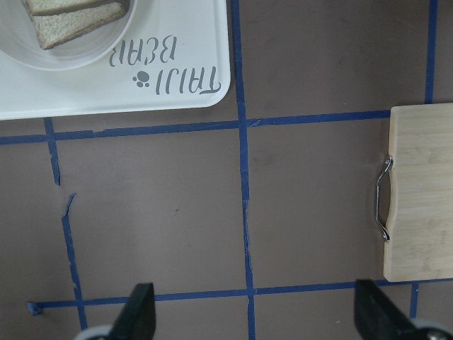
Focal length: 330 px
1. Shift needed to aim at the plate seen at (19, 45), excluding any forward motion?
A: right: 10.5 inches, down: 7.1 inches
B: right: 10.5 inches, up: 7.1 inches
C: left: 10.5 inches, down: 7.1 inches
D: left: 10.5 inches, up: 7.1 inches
D: left: 10.5 inches, up: 7.1 inches
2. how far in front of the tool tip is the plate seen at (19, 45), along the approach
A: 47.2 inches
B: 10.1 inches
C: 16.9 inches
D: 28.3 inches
B: 10.1 inches
